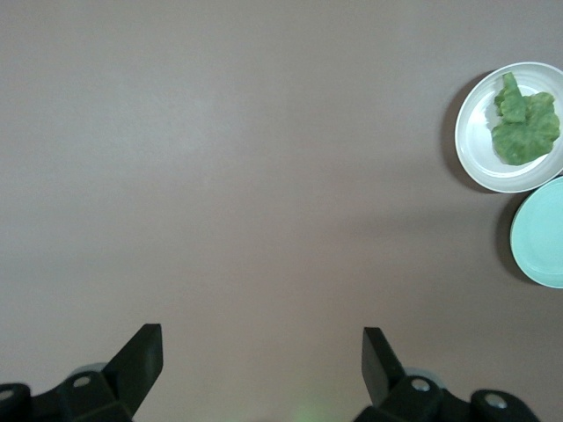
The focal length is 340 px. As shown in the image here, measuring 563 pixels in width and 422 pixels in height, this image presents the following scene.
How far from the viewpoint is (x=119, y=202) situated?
23.32 inches

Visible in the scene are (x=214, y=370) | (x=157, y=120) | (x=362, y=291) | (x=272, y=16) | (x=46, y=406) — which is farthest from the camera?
(x=214, y=370)

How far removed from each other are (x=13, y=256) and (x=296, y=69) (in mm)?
604

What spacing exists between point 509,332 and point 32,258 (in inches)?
34.90

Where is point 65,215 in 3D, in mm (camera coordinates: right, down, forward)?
(-387, 2, 599)

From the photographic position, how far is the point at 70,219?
60.0 centimetres

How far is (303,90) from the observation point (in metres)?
0.547

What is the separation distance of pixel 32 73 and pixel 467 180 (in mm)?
741

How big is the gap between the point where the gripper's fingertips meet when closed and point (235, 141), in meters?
0.447

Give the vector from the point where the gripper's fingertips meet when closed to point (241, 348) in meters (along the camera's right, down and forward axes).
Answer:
(-0.071, 0.191, 0.480)

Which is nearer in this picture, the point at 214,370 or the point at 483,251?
the point at 483,251

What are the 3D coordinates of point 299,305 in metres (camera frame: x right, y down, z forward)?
(0.028, 0.166, 0.623)

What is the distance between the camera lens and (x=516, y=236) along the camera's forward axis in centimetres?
57.1

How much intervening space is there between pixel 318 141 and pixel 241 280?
27.9 cm

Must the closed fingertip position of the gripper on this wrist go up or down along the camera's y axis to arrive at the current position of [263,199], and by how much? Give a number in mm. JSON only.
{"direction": "up", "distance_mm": 89}

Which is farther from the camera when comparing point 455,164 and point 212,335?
point 212,335

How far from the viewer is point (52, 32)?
0.538 m

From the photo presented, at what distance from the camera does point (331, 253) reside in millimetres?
602

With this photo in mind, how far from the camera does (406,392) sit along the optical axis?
10.1 centimetres

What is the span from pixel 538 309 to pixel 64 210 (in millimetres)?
869

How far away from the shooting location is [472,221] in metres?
0.585

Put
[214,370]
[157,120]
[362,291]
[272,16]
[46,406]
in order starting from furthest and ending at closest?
[214,370], [362,291], [157,120], [272,16], [46,406]

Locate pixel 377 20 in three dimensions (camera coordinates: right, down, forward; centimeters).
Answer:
(14.5, -30.1, 52.4)

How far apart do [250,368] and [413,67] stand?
1.990ft

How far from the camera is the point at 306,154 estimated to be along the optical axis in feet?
1.862

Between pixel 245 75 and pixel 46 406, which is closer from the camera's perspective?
pixel 46 406

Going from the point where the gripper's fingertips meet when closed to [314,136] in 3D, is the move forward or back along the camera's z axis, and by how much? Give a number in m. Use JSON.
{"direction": "forward", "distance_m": 0.397}
